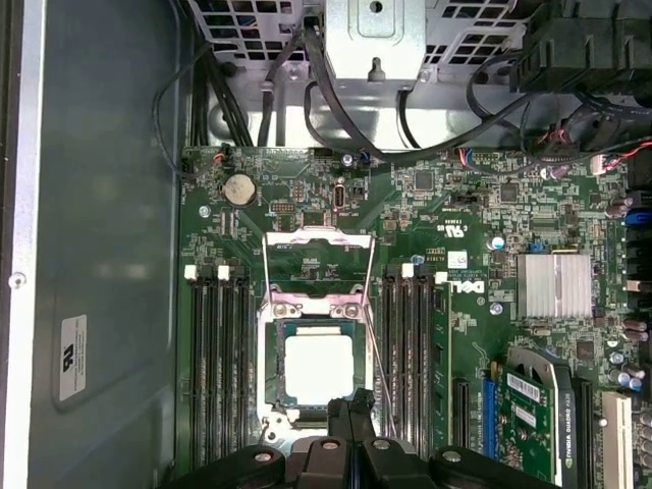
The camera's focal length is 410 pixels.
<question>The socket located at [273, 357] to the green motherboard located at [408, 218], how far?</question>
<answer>12.8 centimeters</answer>
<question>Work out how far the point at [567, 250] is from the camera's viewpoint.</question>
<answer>27.2 centimeters</answer>
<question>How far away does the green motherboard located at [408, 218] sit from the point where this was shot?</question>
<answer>27.2 centimeters</answer>
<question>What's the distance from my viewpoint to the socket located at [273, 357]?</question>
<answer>26.4 centimeters</answer>
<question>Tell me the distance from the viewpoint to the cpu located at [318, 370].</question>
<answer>25.8 centimeters</answer>
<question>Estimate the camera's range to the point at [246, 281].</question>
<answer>26.4 centimeters</answer>
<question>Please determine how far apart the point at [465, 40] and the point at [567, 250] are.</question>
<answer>15.4 centimeters</answer>
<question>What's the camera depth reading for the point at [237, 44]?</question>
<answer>26.0 centimeters</answer>
